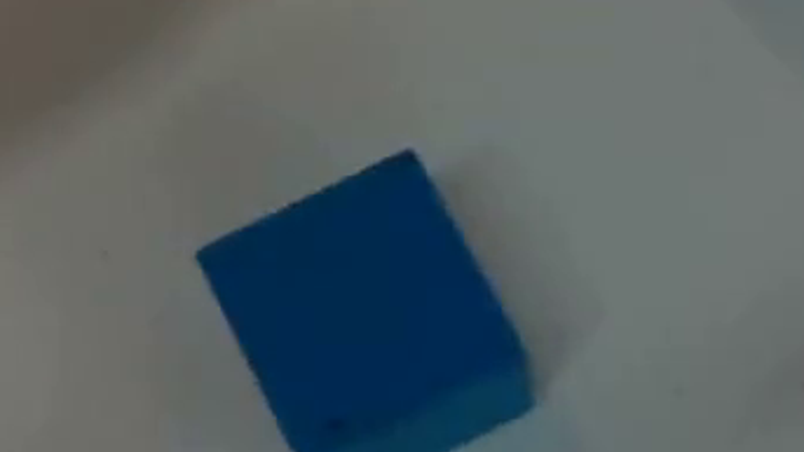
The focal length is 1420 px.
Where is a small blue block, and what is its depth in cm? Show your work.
Pixel: (362, 310)
Edge pixels: (258, 383), (482, 271)
Size in pixels = √((482 - 258)² + (383 - 271)²) = 250 px
Physical size ≈ 4.7 cm
Depth = focal length · physical size / size in pixels = 1420 · 4.7 / 250 = 26.7 cm
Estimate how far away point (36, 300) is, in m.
0.329
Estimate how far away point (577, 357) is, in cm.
32.0
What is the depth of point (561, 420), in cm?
31.6
